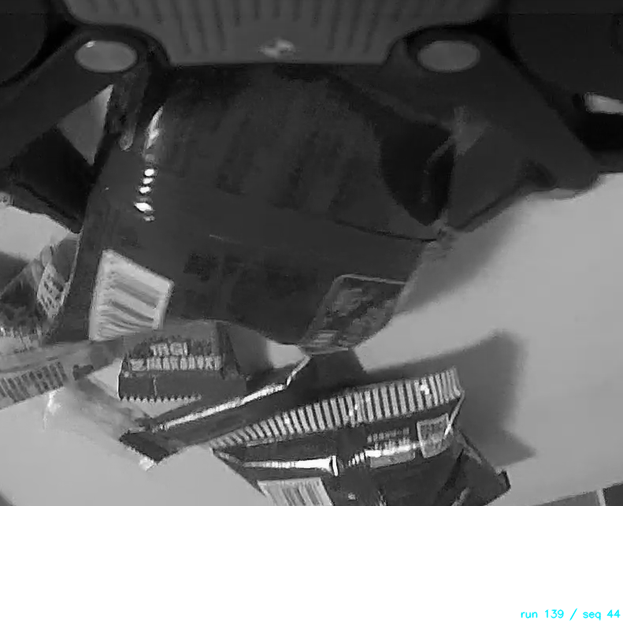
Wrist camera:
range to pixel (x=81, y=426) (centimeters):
28
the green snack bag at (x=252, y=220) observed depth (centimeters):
12
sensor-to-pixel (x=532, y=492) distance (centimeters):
35
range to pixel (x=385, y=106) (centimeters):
12
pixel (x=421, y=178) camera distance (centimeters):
13
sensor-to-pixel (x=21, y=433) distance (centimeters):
29
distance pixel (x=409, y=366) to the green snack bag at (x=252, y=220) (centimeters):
16
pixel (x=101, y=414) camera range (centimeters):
27
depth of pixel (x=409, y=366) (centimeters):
26
